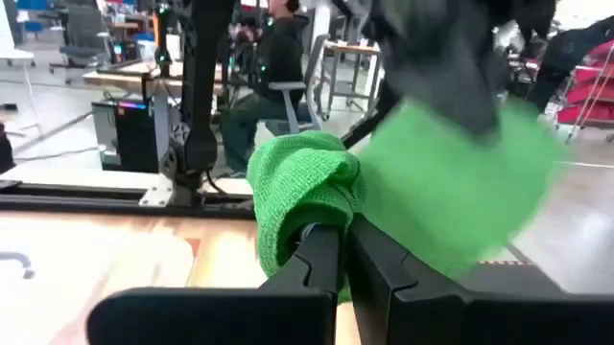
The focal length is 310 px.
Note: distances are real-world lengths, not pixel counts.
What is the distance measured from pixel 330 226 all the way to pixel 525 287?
6.504 feet

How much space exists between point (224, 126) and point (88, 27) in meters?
3.35

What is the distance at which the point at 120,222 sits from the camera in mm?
566

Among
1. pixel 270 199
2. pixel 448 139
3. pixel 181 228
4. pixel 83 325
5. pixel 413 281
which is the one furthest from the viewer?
pixel 181 228

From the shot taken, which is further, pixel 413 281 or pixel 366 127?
pixel 366 127

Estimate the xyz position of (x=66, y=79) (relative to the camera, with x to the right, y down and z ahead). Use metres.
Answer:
(-3.155, -1.252, 4.001)

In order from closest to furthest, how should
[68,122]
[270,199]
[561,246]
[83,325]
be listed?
[270,199], [83,325], [561,246], [68,122]

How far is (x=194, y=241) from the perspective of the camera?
1.800 ft

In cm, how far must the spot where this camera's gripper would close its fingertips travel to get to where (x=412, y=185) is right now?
6.5

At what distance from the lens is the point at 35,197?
585mm

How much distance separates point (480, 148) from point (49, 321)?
1.636 ft

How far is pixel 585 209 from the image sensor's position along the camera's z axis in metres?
2.60

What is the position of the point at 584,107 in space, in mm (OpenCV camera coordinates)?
(3368, -822, 3752)

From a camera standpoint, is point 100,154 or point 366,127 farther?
point 100,154

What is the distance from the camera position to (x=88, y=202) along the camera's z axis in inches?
23.13

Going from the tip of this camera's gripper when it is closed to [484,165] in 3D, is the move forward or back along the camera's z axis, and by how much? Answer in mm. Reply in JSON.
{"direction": "forward", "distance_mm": 50}

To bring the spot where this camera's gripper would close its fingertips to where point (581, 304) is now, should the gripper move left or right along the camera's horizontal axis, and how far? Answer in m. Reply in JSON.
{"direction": "right", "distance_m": 0.020}

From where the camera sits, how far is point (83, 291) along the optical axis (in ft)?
1.38

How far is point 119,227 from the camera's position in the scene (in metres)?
0.55

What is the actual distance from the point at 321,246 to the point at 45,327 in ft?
1.51

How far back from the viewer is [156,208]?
590 mm

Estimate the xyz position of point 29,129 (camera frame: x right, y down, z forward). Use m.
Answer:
(-2.568, -0.416, 2.822)

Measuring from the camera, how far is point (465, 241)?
15.6 cm

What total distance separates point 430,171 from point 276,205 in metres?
0.10

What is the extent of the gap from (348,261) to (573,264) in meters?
2.46

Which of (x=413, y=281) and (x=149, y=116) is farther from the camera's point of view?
(x=149, y=116)

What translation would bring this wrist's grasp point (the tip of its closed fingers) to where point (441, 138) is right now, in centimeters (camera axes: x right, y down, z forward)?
(6.0, -3.8, 5.4)
